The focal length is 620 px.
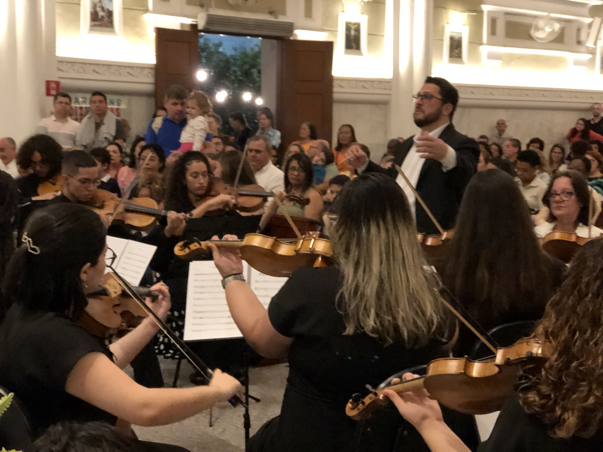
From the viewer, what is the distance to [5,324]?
4.99 feet

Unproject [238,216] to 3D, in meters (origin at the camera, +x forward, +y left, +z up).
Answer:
(3.54, 0.36, 0.05)

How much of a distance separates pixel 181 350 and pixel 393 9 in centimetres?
883

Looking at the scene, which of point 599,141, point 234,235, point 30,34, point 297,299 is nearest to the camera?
point 297,299

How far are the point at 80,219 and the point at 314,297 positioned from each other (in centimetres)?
62

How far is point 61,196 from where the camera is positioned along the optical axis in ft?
10.5

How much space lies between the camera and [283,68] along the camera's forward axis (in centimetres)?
910

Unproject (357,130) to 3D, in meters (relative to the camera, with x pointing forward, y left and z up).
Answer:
(9.71, -0.87, 1.48)

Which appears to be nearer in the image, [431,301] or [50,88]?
[431,301]

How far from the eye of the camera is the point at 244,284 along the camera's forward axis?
6.17ft

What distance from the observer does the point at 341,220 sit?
1.69 metres

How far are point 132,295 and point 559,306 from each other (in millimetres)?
1208

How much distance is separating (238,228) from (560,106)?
958cm

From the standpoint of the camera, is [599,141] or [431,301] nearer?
[431,301]

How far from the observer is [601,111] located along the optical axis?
10.8 m

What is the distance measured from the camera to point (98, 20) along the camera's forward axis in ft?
25.6

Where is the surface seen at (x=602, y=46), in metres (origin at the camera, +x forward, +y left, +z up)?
(11.69, -5.65, 3.38)

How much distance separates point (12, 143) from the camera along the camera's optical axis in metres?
5.32

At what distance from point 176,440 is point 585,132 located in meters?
9.27

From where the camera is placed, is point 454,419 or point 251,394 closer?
point 454,419

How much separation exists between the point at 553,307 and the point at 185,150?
475 cm

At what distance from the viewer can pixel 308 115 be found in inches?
362

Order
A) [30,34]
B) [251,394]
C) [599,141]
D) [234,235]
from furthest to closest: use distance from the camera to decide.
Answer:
[599,141] → [30,34] → [251,394] → [234,235]
